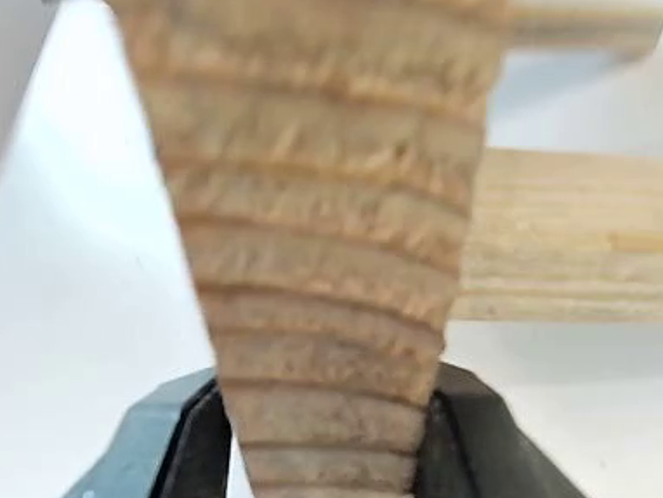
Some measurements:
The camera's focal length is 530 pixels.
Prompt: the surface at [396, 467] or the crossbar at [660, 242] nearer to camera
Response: The surface at [396, 467]

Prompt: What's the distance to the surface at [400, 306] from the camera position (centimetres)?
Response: Approx. 7.0 cm

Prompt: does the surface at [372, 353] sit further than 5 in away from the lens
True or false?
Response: False

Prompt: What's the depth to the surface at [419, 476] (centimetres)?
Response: Approx. 8.0 cm

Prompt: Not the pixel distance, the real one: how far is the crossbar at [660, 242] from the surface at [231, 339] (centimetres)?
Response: Approx. 9.9 cm

